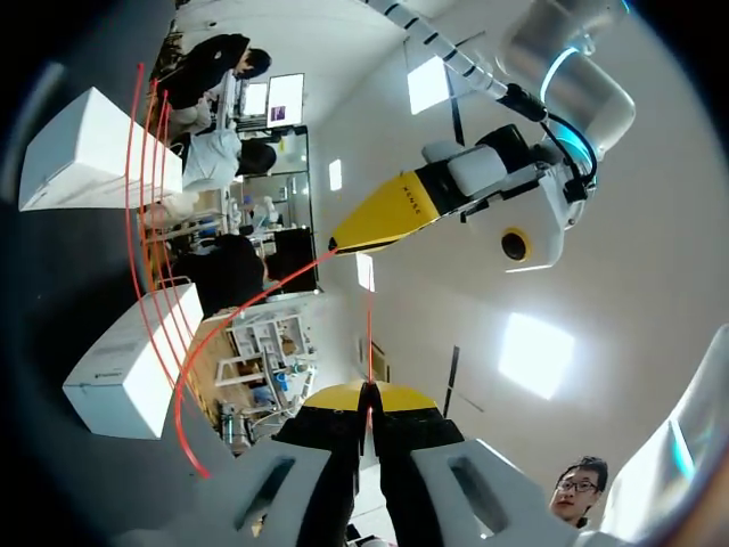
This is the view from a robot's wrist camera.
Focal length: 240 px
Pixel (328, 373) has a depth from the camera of 5.22 m.
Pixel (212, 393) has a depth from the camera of 2.10 m.
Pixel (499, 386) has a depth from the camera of 1.83 m.
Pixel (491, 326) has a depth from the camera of 1.89 m.
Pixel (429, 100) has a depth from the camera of 1.92 m.
